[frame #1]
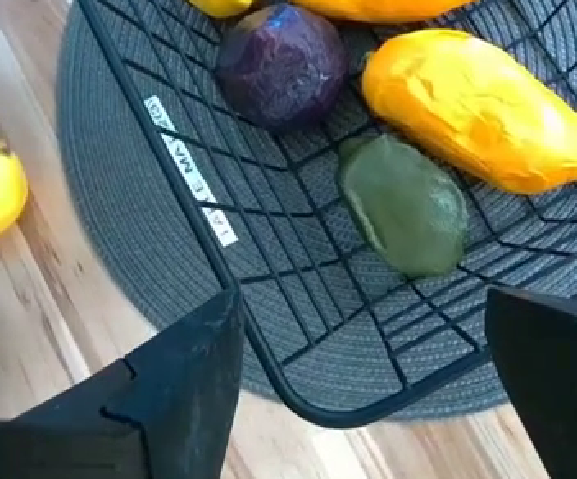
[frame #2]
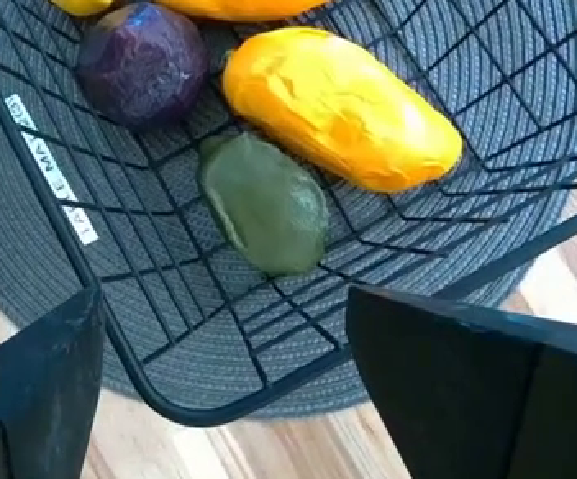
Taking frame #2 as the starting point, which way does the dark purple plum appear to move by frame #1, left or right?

Right

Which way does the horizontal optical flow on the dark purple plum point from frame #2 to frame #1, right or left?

Right

